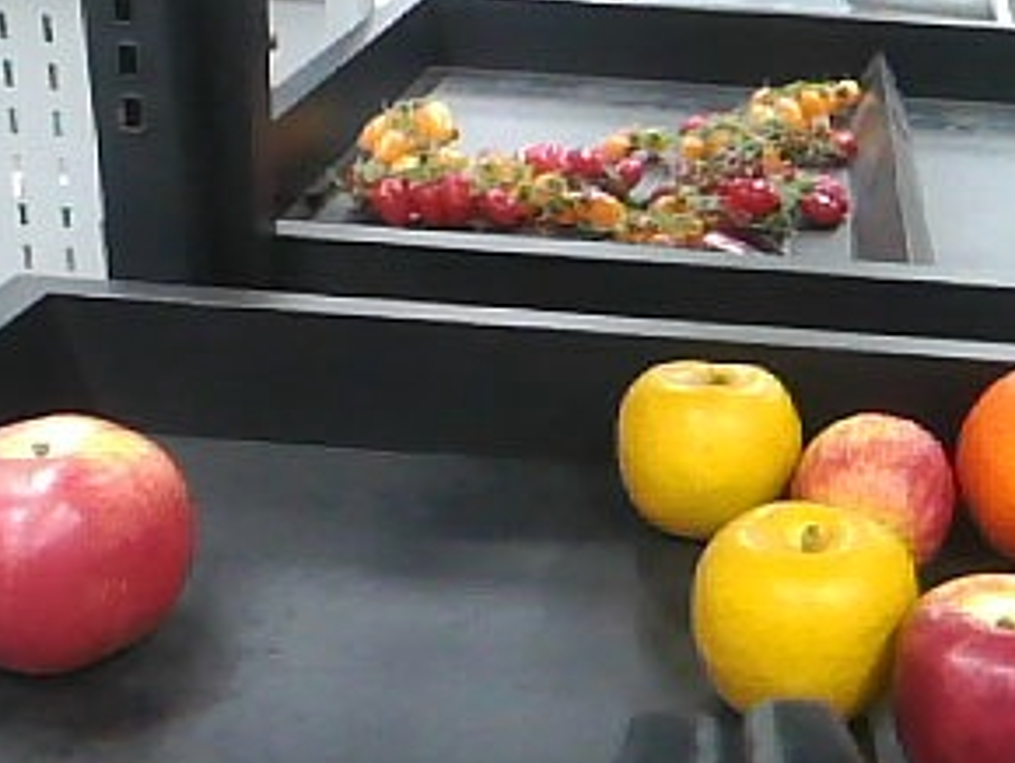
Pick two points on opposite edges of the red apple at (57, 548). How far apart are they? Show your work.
Physical span ≈ 8.8 cm
Edge pixels: (16, 426), (94, 658)
Span in pixels = √((94 - 16)² + (658 - 426)²) = 245 px
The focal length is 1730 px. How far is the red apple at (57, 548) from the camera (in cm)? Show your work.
Distance = focal length · physical span / span in pixels = 1730 · 8.8 / 245 = 62.1 cm
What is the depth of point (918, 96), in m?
1.573
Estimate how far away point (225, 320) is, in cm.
80.5
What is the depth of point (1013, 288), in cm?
89.6
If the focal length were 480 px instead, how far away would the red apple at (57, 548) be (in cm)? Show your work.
Distance = focal length · physical span / span in pixels = 480 · 8.8 / 245 = 17.2 cm
